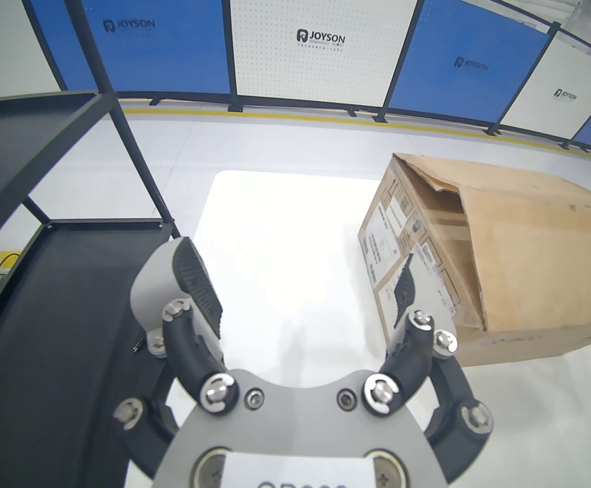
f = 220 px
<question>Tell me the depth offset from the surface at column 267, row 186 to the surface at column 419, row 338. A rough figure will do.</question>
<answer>around -16 inches</answer>
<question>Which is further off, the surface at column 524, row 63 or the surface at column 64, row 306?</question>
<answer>the surface at column 524, row 63</answer>
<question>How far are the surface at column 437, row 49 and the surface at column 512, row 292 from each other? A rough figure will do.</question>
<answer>around 104 inches</answer>
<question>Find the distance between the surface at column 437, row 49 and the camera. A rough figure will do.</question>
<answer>around 72 inches</answer>
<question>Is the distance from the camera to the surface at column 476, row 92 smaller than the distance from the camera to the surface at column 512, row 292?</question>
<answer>no</answer>
